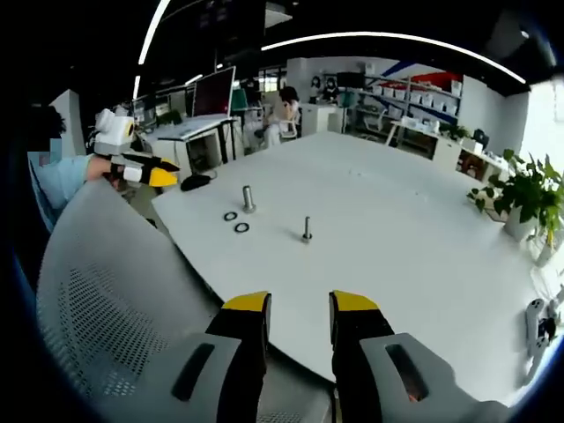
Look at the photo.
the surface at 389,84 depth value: 388.4 centimeters
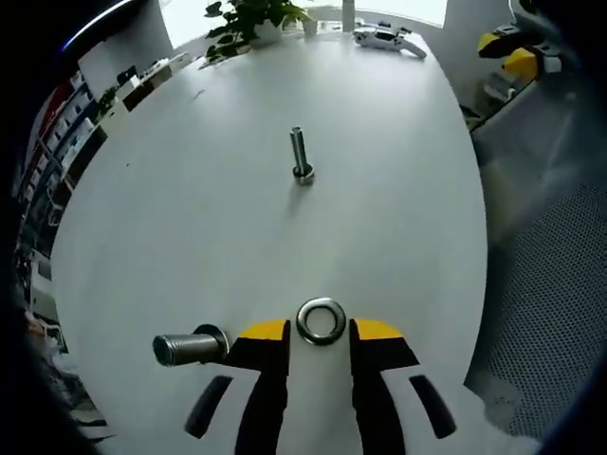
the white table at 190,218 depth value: 18.4 centimeters
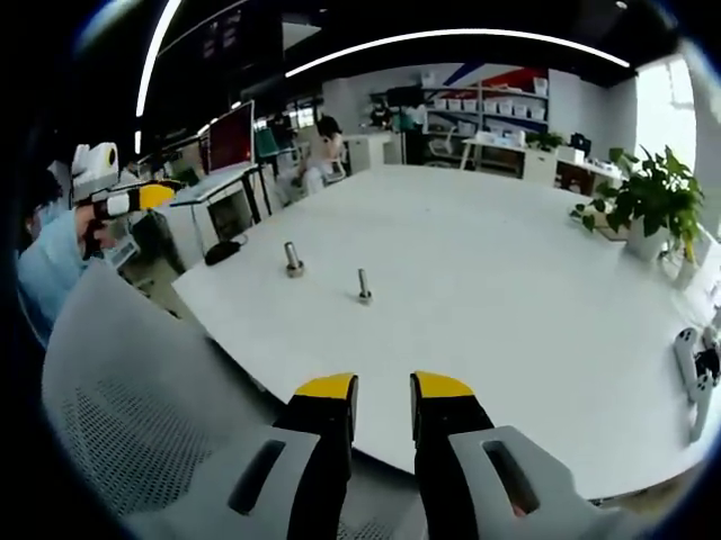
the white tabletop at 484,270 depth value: 41.0 centimeters
